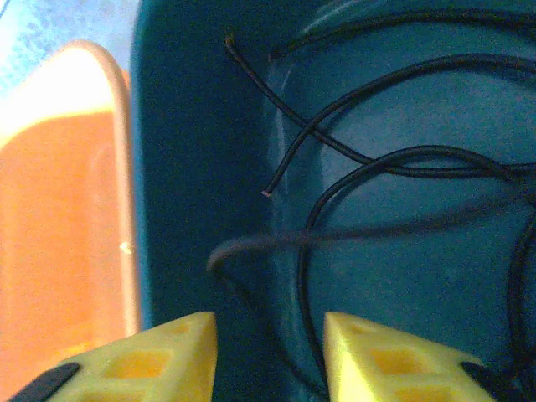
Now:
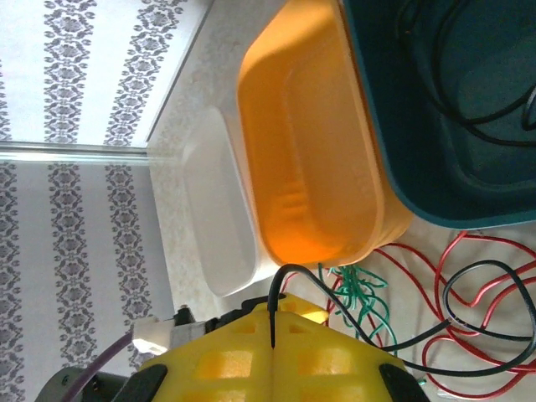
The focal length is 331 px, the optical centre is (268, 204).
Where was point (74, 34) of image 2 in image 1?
out of view
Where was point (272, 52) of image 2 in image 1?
[59, 116]
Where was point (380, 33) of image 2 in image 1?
[210, 196]
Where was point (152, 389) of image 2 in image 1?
on the gripper
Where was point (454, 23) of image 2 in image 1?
[342, 203]
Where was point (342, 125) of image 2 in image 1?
hidden
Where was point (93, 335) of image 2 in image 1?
out of view
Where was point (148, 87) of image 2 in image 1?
out of view
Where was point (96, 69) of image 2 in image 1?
out of view
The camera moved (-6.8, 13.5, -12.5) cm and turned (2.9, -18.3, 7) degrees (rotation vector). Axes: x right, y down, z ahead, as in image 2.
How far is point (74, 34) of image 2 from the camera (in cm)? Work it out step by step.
Match in image 1: out of view, so can't triangulate
Estimated depth ≈ 56.8 cm
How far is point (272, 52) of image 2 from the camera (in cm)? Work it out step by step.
Match in image 1: (59, 116)
Lens distortion: small
Corrected for the turn = (59, 116) rotated by (-2.9, 18.3, -7) degrees = (180, 161)
Parallax in y = 161 - 52 = 109 px
Pixels from centre = 161 - 204 = -43 px
Depth = (focal length * move down - pixels from centre * move ahead) / parallax = (331 * 13.5 - (-43) * (-12.5)) / 109 = (4468.5 - 537.5) / 109 = 3931 / 109 = 36.1 cm
